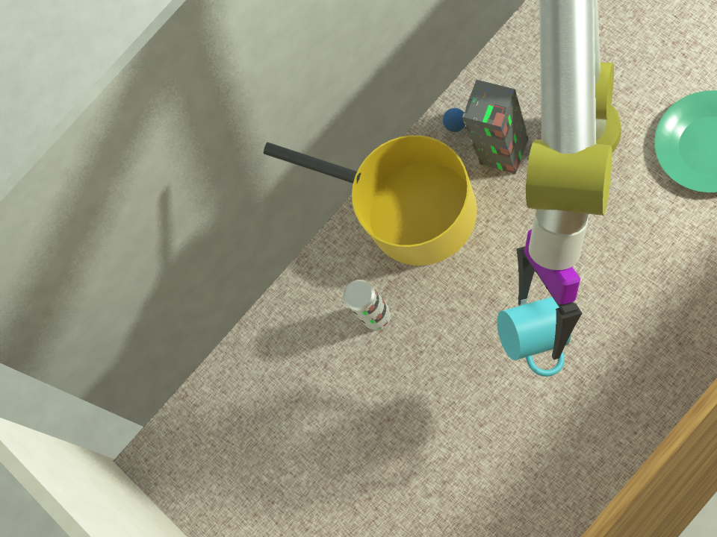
Along the camera's viewing axis, the surface at (523, 308) is 1.83 metres out.
The distance between the lens and the pot seen at (405, 196) is 2.21 metres.
From the lens, the surface at (567, 286) is about 1.68 metres away.
distance from the surface at (645, 523) to the can seen at (367, 304) is roughly 0.55 metres
